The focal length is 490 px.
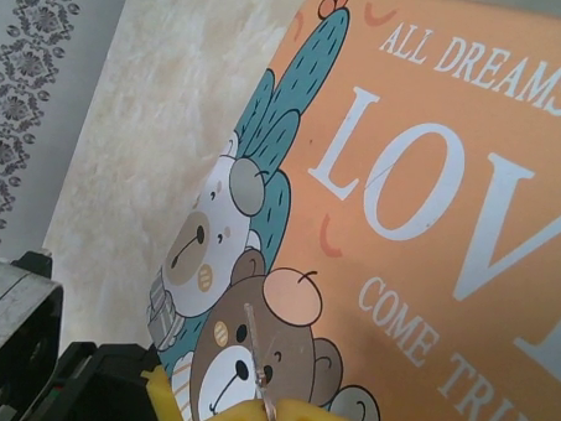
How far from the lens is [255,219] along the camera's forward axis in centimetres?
13.4

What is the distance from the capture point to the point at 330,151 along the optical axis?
11.9cm

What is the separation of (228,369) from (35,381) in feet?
0.238

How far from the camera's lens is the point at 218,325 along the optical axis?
0.136 meters

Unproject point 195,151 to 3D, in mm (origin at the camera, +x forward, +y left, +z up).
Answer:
(344, 60, 41)

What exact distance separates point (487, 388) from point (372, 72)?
73 mm

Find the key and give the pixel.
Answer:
(260,379)

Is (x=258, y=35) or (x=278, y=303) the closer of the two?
(x=278, y=303)

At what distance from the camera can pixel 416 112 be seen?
0.102 metres

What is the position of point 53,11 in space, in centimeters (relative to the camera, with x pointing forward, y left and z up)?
(63.0, 29.1, 25.5)

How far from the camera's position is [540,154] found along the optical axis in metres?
0.080

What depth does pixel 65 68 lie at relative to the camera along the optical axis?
2.129ft

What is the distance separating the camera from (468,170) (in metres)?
0.089

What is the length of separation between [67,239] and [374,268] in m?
0.493

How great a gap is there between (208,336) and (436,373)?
0.246 feet

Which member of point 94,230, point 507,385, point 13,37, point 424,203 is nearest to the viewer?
point 507,385

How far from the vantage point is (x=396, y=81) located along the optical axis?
0.109 metres

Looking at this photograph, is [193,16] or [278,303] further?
[193,16]
